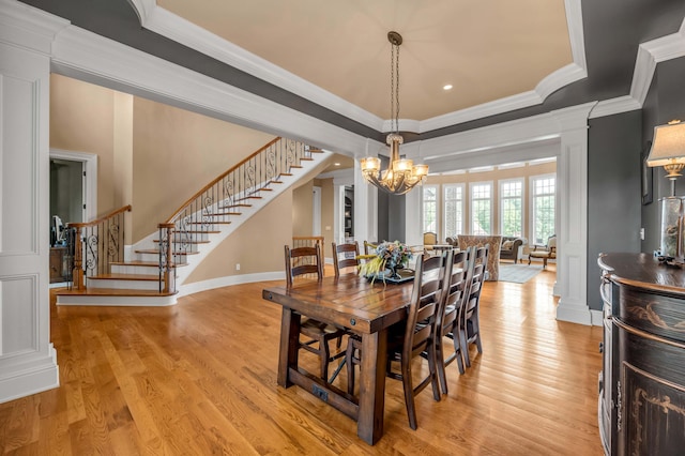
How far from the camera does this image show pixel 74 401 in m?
2.04

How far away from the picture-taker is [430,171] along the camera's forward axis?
7.49 meters

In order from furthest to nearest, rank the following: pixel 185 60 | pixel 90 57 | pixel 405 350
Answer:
pixel 185 60
pixel 90 57
pixel 405 350

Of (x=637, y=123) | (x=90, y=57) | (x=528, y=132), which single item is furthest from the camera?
(x=528, y=132)

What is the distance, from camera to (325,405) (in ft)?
6.65

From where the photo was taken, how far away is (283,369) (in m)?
2.24

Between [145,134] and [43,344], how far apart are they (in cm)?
454

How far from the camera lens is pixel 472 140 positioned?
4.76 meters

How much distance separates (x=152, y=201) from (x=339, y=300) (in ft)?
17.7

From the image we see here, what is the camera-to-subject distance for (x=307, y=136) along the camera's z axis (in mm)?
4043

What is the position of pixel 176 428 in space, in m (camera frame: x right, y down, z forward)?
(-0.99, 1.19, 1.78)

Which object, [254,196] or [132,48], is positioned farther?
[254,196]

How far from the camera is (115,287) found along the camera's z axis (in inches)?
185

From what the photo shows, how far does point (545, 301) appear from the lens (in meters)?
4.85

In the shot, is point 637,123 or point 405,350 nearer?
point 405,350

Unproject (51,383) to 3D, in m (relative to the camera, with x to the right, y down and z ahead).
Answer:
(-2.14, 1.15, 2.20)

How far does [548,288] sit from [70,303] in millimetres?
8142

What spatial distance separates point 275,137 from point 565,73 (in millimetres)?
5784

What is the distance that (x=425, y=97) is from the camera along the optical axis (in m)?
3.93

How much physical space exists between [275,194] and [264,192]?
0.78 ft

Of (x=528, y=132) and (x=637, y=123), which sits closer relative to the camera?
(x=637, y=123)

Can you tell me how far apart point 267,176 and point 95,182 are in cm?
325

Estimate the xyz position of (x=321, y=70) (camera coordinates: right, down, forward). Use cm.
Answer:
(-22, -170, 321)
